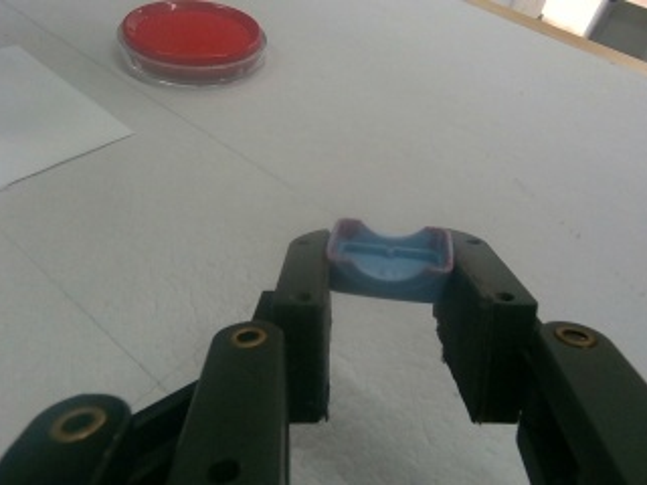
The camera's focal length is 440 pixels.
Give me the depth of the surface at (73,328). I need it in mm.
Around 138 mm
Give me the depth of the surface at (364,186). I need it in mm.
Around 198 mm
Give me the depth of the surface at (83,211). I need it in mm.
Around 170 mm
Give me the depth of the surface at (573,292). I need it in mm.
Around 172 mm
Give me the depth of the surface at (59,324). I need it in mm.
Around 138 mm
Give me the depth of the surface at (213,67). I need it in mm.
Around 230 mm
